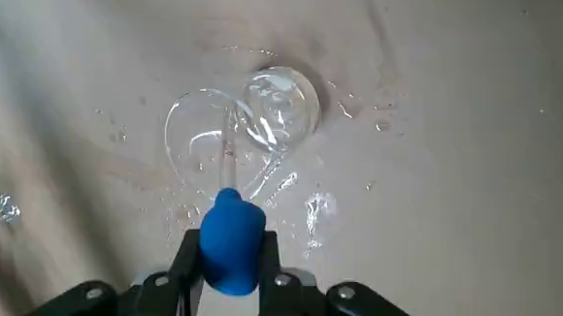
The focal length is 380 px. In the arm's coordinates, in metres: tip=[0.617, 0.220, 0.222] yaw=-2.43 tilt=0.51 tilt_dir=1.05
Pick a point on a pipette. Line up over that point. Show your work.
Pipette: pixel (231, 231)
Where the gripper would land: (357, 116)
Error right in the picture ≈ 0.008 m, after correcting for the viewing angle (in raw pixels, the point is left of the landing spot)
Error up in the picture ≈ 0.018 m, after correcting for the viewing angle (in raw pixels, the point is below the landing spot)
Picture right, in the arm's axes = (cos(yaw), sin(yaw)) = (cos(-2.43), sin(-2.43)) = (-0.757, -0.653)
Picture up, in the arm's axes = (-sin(yaw), cos(yaw)) = (0.653, -0.757)
Move = error right · picture right + error up · picture up = 0.008 · (-0.757, -0.653) + 0.018 · (0.653, -0.757) = (0.006, -0.019) m
Target = tip + move = (0.617, 0.220) + (0.006, -0.019) = (0.623, 0.201) m
Length of the move = √(0.006² + (-0.019)²) = 0.01992 m
Lined up before moving (within 0.02 m)? 0.01992 < 0.02, so yes
